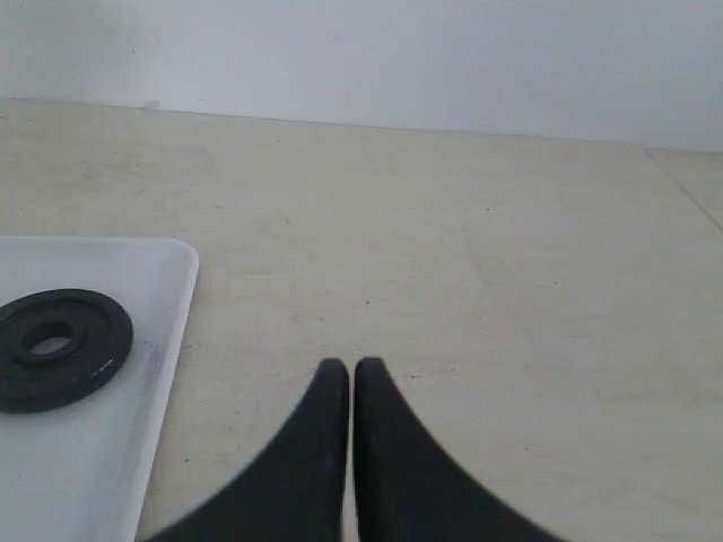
Distance from the claw tips to the black plate at (54, 347) is estimated at 29.4 centimeters.
From the hand's current position, the tray at (136, 373) is to the left.
The fingertips would come level with the tray at (136, 373) after a forward move of 18.7 centimeters.
